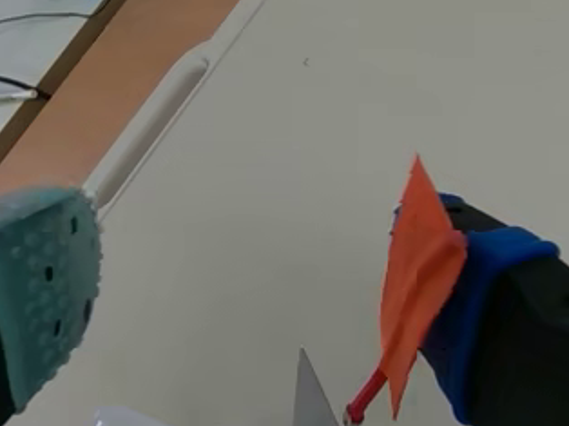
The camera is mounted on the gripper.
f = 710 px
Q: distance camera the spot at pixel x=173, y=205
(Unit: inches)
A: 14.3
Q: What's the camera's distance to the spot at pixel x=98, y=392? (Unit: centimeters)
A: 33.1
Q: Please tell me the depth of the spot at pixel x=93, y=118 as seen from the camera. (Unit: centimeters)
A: 81.0
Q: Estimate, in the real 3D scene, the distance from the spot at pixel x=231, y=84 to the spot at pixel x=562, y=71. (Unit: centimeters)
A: 17.2
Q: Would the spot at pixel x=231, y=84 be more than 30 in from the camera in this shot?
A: Nope
